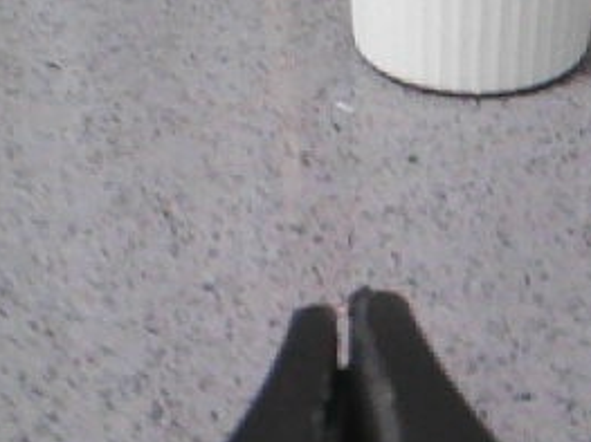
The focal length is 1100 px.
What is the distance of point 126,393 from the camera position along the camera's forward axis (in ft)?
0.762

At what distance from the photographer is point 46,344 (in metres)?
0.246

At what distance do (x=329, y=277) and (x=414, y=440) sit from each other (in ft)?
0.567

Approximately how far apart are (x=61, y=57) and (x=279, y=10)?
0.077 metres

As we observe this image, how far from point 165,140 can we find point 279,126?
1.29 inches

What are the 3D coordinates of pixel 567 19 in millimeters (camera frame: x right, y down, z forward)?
(78, -58, 308)

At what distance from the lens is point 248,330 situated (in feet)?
0.806

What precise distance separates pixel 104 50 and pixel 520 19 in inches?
5.48

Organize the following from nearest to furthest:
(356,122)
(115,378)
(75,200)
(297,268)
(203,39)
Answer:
(115,378)
(297,268)
(75,200)
(356,122)
(203,39)

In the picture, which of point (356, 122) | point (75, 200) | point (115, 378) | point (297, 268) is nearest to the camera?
point (115, 378)

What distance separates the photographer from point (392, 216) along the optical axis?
0.277m

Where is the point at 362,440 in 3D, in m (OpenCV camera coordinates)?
(0.005, 0.018, 0.092)

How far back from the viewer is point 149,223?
280 mm

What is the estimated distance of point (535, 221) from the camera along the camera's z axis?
273mm

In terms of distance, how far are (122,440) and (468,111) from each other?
0.146m

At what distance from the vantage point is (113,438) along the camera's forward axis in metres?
0.222

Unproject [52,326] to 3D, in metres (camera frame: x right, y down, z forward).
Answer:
(-0.053, 0.023, 0.250)

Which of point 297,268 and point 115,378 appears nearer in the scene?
point 115,378

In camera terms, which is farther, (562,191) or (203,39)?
(203,39)

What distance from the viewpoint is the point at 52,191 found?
294 millimetres

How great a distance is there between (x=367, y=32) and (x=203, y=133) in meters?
0.059

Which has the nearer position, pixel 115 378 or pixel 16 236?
pixel 115 378

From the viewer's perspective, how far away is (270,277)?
0.261 m
